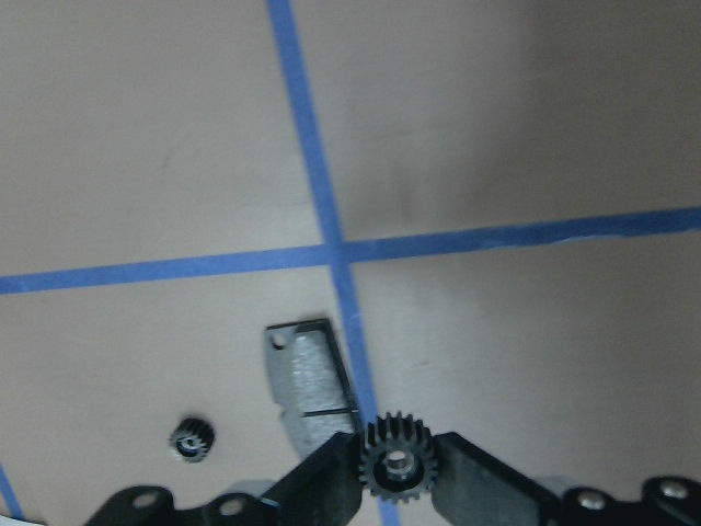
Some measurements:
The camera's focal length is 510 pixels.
**Depth reading at the point at (259, 218)?**
23.4 cm.

**I want the one farther from the camera, the point at (380, 305) or the point at (84, 356).**
the point at (84, 356)

**Estimate the camera's range to the point at (123, 214).**
Estimated at 24.5 cm.

**Let me check the distance from the point at (84, 356) to the point at (638, 293).**
27.6 cm or so.

**How far is the point at (638, 293) from where the picture was taken?**
Its depth is about 21.5 cm.

**In three-dimensional space, how far apart are the point at (380, 305) and the point at (633, 426)?**
It's about 13.0 cm.

